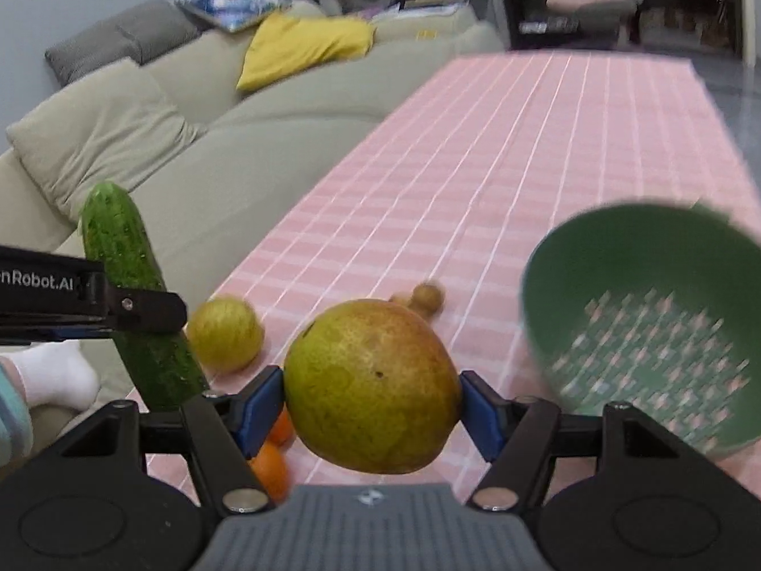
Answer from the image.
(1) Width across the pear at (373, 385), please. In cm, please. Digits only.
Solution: 5.1
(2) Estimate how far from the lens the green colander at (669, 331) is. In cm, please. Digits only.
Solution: 25.5
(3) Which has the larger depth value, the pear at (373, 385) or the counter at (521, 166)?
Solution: counter
